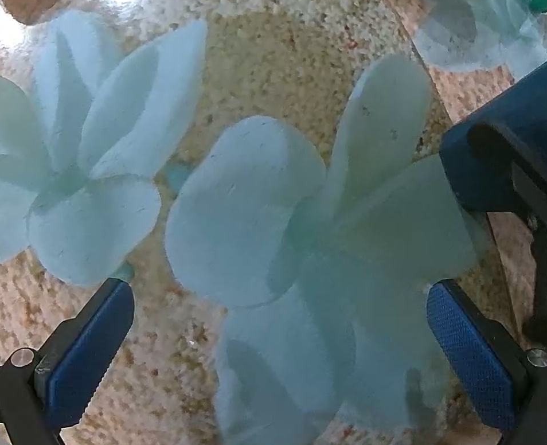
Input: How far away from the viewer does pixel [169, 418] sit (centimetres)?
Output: Approximately 15.4 centimetres.
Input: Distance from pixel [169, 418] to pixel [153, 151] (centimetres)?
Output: Approximately 13.4 centimetres.
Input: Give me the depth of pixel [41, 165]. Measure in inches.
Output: Approximately 5.8 inches.
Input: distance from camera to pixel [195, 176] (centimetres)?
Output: Approximately 16.0 centimetres.
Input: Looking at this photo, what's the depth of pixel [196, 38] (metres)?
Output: Approximately 0.160 metres.
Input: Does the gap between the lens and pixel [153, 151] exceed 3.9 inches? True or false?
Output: True.
